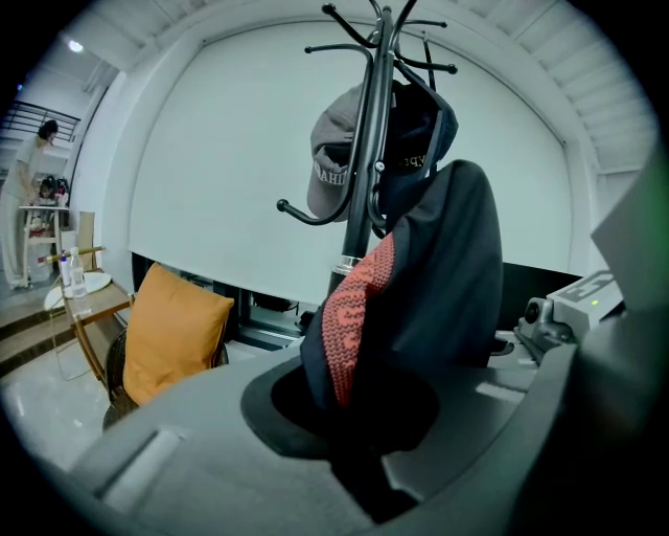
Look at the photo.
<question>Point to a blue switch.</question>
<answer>blue switch not visible</answer>
<question>Is the point at <198, 293> more remote from the camera than the point at <216, 142>? (Y/N)</question>
<answer>N</answer>
<question>Say whether the point at <433, 290> is located less than 2 inches from the camera that shot this. (Y/N)</question>
<answer>N</answer>
<question>garment visible? (Y/N)</question>
<answer>Y</answer>
<question>How far is the rack at <365, 157> from where the picture was taken? No need to be exact. Don't use digits.</question>
<answer>seven inches</answer>
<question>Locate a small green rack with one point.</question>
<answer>small green rack not visible</answer>
